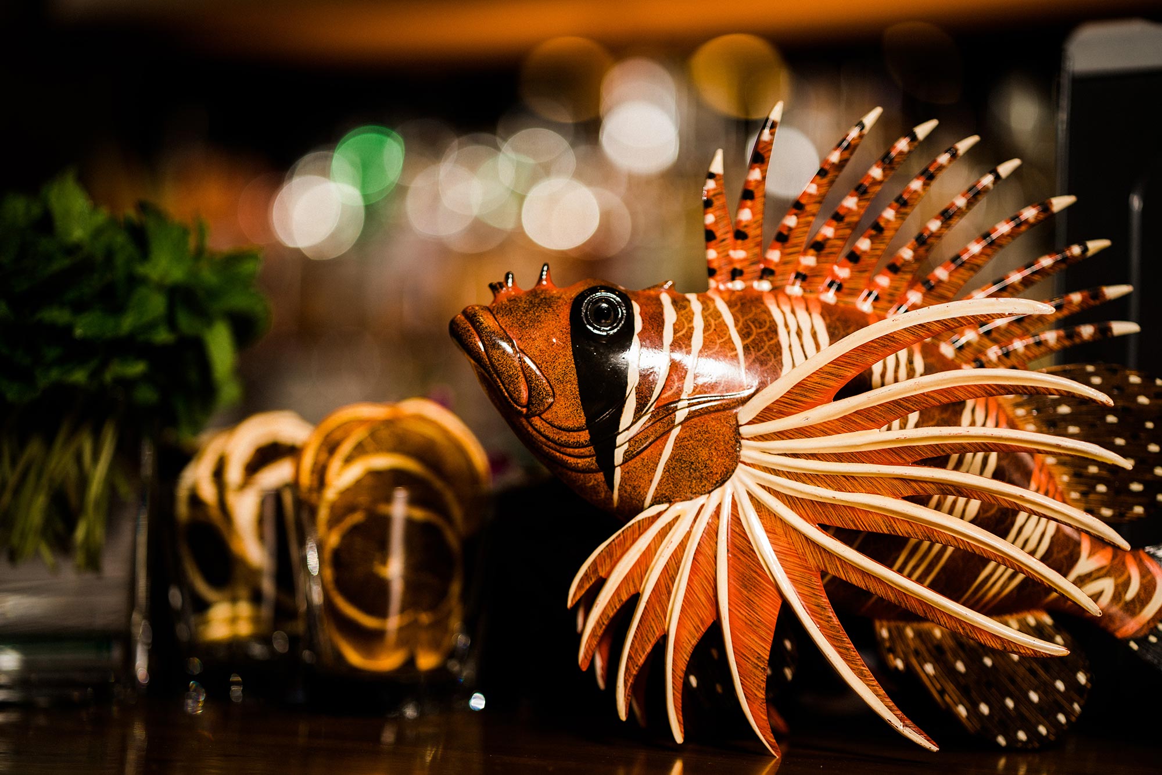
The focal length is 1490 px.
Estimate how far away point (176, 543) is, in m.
0.556
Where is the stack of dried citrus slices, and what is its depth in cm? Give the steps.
Pixel: (393, 528)
Edges: (390, 670), (393, 405)
Size in pixels = √((393 − 390)² + (670 − 405)²) = 265 px
Physical size ≈ 9.0 cm
Distance = focal length × physical size ÷ size in pixels = 1490 × 9.0 ÷ 265 = 50.6 cm
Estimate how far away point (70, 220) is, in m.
0.525
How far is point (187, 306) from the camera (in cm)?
52.9
